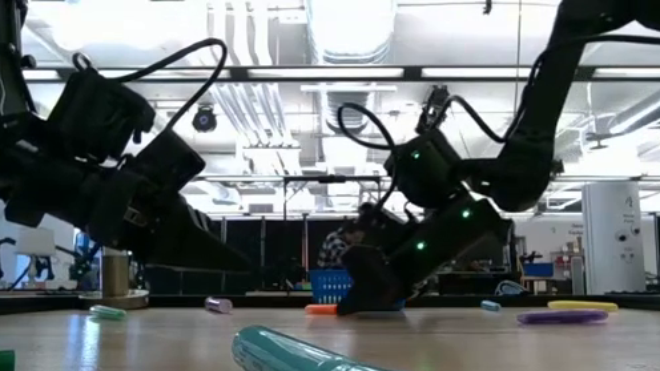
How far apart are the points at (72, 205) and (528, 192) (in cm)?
42.0
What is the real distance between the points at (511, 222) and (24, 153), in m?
0.467
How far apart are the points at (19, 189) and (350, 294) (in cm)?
33.7
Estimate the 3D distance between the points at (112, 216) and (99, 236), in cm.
1.6
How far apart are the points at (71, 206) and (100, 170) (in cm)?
4.0
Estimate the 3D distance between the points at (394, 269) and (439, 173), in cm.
11.5
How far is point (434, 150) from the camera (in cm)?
47.6
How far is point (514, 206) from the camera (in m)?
0.441
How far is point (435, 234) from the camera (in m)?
0.466
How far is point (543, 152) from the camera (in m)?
0.430
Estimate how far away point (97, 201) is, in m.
0.298
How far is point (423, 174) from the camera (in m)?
0.467
